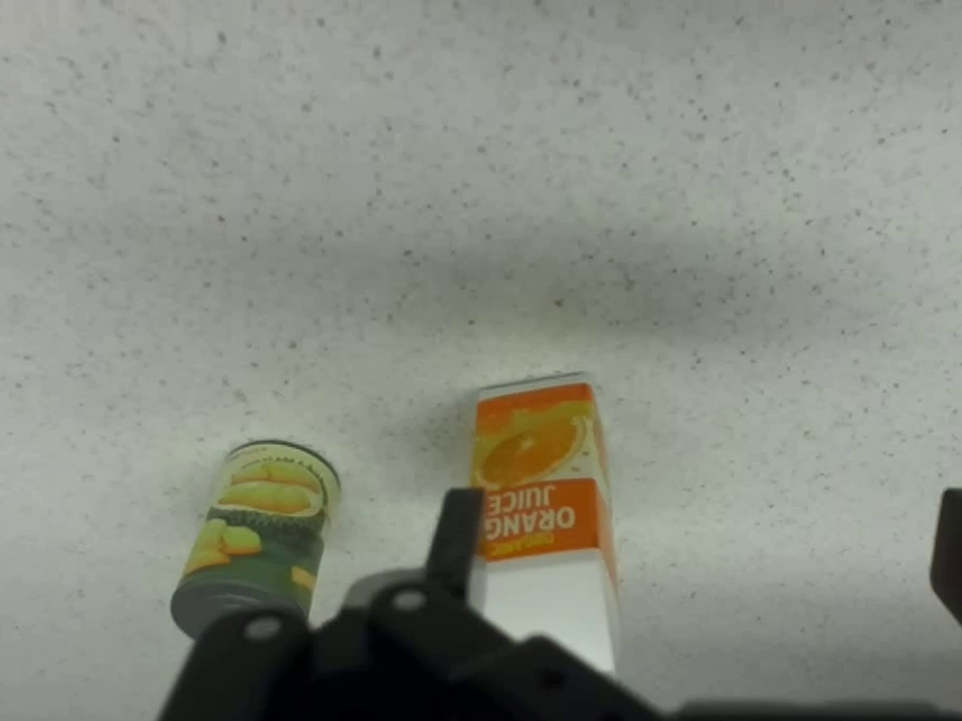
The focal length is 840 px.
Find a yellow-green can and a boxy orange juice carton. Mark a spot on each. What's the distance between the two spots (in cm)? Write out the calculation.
Yellow-green can: pixel (254, 556), depth ≈ 26.6 cm
Boxy orange juice carton: pixel (538, 457), depth ≈ 25.0 cm
Gap across the image ≈ 9.6 cm
Depth gap = 26.6 − 25.0 = 1.6 cm
Total distance = √(gap across the image² + depth gap²) = √(9.6² + 1.6²) = 9.7 cm
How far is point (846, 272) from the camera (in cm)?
25.0
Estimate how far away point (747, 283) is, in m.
0.252
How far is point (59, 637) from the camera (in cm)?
39.4
